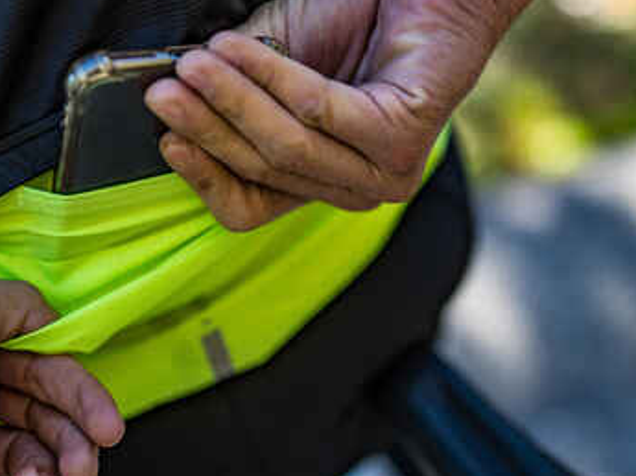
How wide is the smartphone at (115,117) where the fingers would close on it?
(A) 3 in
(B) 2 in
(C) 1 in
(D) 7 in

A

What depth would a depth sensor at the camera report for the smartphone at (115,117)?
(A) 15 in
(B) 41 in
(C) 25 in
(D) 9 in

C

